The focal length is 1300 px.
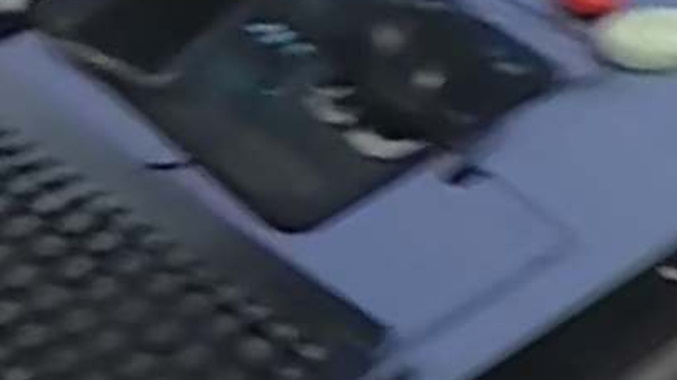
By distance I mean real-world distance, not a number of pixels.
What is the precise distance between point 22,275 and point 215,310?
87 mm

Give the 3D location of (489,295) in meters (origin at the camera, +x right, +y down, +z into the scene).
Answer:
(0.070, 0.049, 0.603)

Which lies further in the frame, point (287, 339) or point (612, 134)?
point (612, 134)

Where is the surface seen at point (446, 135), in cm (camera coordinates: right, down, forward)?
(5.7, -2.8, 69.0)

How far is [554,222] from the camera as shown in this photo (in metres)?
0.654

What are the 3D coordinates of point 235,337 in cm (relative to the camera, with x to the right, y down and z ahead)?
(-4.3, 6.2, 54.9)

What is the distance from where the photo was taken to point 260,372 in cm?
53.4

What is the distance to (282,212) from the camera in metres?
0.637

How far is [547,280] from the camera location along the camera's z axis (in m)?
0.618

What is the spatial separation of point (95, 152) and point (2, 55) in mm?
119

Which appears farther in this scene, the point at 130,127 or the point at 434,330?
the point at 130,127

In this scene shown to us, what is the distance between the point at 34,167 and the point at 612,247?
284 millimetres

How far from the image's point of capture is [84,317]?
55.3 cm

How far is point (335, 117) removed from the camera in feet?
2.293

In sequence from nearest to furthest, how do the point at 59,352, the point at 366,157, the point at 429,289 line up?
the point at 59,352 < the point at 429,289 < the point at 366,157

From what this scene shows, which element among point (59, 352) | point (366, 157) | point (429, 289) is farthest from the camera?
point (366, 157)

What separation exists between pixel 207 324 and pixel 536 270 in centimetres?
16.5

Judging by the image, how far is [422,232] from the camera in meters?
0.631

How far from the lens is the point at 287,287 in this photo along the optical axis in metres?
0.575

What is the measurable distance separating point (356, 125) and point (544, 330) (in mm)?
162

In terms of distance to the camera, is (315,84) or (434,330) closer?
(434,330)

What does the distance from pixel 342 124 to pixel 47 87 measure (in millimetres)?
155

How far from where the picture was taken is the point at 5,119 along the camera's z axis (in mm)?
638
